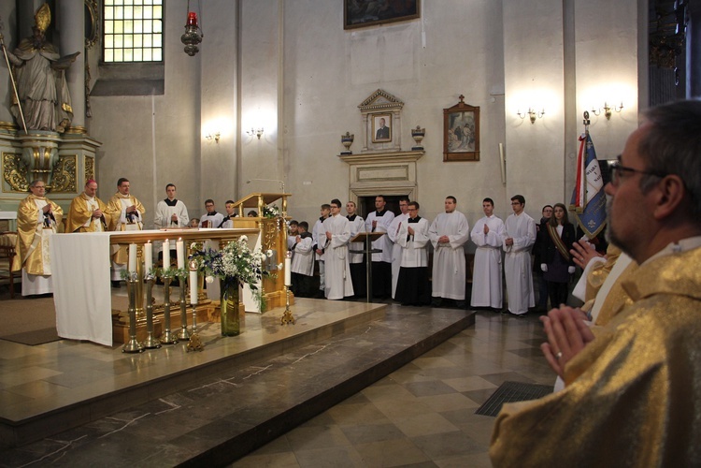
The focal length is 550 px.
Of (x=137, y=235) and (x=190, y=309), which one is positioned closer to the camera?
(x=137, y=235)

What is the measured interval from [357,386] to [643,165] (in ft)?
13.4

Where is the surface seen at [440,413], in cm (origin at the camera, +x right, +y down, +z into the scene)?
(73, 144, 439)

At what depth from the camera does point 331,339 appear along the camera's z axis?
6.44 meters

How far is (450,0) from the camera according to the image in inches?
448

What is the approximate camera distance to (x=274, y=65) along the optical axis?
12609 millimetres

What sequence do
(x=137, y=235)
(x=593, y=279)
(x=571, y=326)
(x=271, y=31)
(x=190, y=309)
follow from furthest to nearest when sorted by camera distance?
(x=271, y=31)
(x=190, y=309)
(x=137, y=235)
(x=593, y=279)
(x=571, y=326)

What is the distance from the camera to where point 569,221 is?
964 cm

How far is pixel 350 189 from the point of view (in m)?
12.2

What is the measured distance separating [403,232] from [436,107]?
3.13 metres

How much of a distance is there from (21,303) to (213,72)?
278 inches

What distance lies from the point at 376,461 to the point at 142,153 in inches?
460

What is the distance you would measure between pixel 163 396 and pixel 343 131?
887 cm

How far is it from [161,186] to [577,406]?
526 inches

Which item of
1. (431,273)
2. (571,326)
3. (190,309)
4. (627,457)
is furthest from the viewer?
(431,273)

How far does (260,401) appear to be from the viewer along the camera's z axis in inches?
165

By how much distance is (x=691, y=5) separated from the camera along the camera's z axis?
12914mm

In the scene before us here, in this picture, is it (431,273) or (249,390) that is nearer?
(249,390)

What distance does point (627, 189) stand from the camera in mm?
1180

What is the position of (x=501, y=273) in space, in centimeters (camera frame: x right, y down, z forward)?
(269, 71, 973)

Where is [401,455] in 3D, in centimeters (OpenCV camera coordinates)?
(34, 146, 360)

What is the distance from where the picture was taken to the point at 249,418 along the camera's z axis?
12.5 feet
